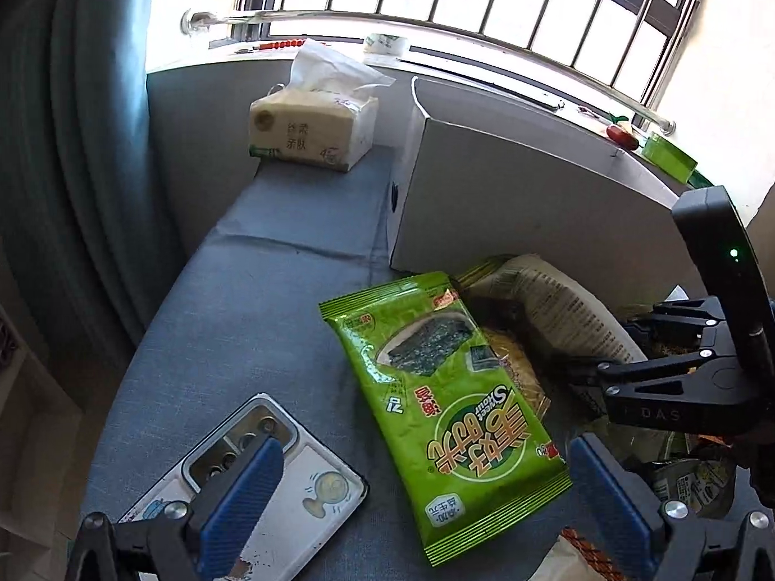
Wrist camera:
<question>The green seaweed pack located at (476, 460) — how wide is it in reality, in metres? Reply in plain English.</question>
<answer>The span of the green seaweed pack located at (476, 460) from edge to edge is 0.067 metres.</answer>
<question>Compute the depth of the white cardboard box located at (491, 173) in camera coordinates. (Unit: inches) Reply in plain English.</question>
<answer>Along the camera's viewing axis, the white cardboard box located at (491, 173) is 7.9 inches out.</answer>
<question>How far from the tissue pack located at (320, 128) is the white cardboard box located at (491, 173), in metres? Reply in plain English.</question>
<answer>The straight-line distance between the white cardboard box located at (491, 173) and the tissue pack located at (320, 128) is 0.228 metres.</answer>
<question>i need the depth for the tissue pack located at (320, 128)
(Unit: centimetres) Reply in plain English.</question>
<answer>The estimated depth of the tissue pack located at (320, 128) from the camera is 31.1 centimetres.</answer>
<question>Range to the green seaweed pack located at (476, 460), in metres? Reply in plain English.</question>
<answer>The z-distance from the camera to the green seaweed pack located at (476, 460) is 0.148 metres.</answer>
